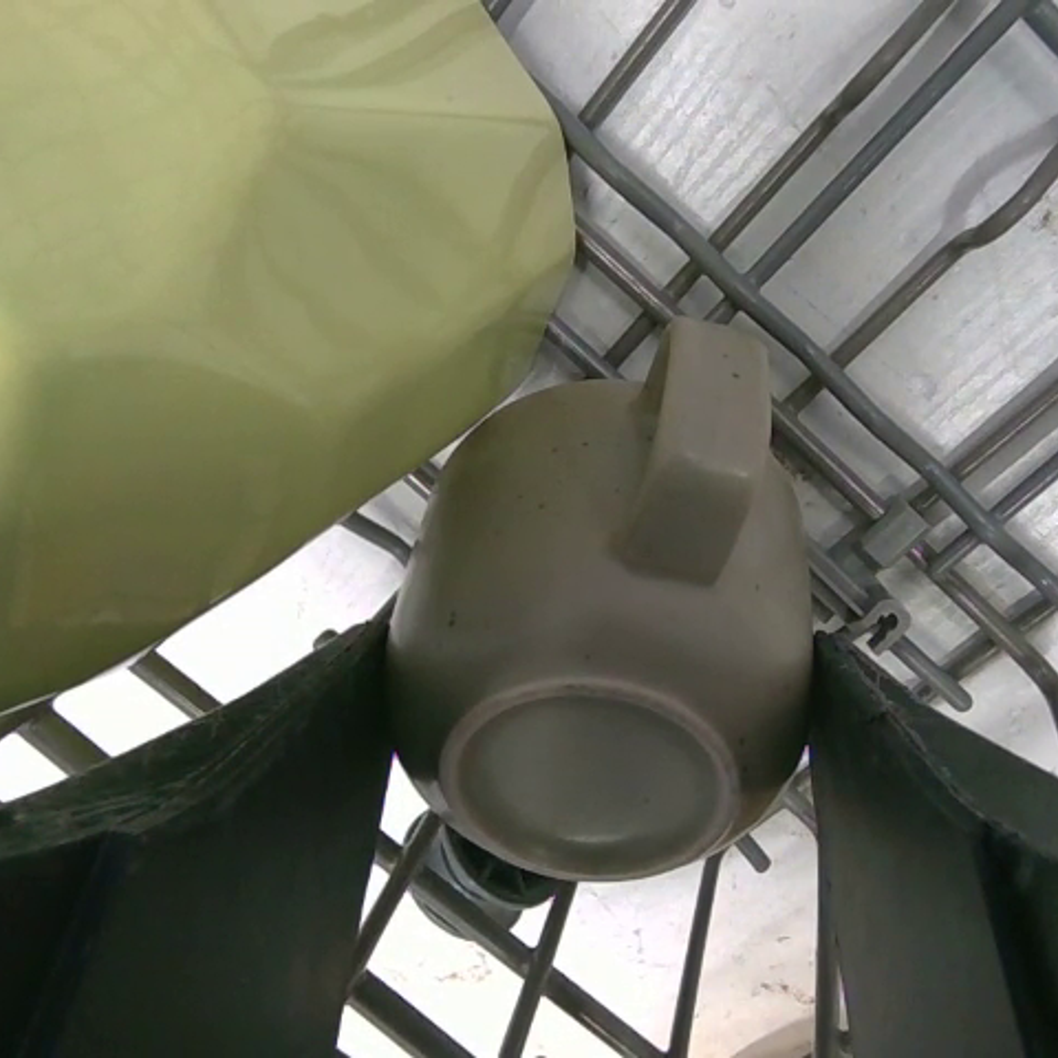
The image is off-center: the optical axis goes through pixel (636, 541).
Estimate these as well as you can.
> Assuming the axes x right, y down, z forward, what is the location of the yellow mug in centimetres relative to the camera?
[-3.9, -1.5, 7.0]
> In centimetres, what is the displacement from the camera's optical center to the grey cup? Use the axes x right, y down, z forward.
[-0.5, 0.6, 11.2]
